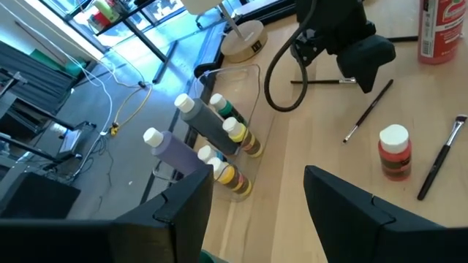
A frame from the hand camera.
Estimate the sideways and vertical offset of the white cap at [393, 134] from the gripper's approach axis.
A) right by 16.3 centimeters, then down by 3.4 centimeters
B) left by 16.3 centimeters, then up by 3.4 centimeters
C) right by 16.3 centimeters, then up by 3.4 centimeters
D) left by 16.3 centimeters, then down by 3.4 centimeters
A
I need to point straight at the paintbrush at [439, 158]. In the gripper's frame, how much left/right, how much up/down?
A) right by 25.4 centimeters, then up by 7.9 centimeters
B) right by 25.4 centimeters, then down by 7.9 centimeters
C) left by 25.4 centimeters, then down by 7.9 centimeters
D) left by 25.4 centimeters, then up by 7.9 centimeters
B
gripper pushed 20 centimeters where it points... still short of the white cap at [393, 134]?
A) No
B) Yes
A
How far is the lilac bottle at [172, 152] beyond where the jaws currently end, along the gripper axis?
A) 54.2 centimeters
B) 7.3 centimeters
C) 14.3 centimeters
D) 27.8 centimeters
D
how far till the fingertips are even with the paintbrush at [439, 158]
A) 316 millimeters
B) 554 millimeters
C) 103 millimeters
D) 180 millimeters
D
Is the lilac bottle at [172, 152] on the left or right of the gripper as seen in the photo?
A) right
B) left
B
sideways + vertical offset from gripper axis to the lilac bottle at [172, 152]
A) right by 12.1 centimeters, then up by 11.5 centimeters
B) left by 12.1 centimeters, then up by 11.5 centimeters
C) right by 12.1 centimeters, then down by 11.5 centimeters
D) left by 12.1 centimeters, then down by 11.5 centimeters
D
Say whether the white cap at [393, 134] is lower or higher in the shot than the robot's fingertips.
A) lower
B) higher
B
